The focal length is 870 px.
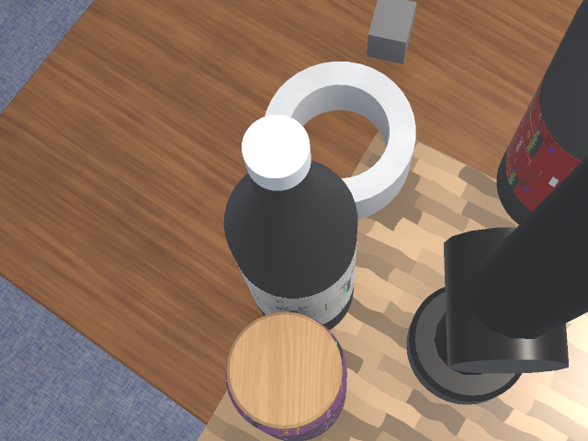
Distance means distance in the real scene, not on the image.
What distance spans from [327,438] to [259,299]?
0.447ft

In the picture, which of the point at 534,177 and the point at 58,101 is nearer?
the point at 534,177

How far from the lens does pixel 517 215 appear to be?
66.0 centimetres

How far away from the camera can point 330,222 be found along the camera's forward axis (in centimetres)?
45.7

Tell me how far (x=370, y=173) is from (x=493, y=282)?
24.0 centimetres

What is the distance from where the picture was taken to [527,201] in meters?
0.626

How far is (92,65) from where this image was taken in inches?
28.87

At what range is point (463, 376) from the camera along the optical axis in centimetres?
60.9

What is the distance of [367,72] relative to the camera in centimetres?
66.4

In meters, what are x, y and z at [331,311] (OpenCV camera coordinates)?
(0.025, 0.062, 0.590)

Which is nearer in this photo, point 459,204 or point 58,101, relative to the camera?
point 459,204

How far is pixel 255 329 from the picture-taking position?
1.730 feet

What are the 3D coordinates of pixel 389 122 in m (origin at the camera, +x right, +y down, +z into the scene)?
(0.072, -0.074, 0.651)

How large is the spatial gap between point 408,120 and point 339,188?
7.67 inches

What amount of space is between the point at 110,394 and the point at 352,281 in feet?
2.602

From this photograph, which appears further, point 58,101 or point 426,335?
point 58,101

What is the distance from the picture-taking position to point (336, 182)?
1.570 feet
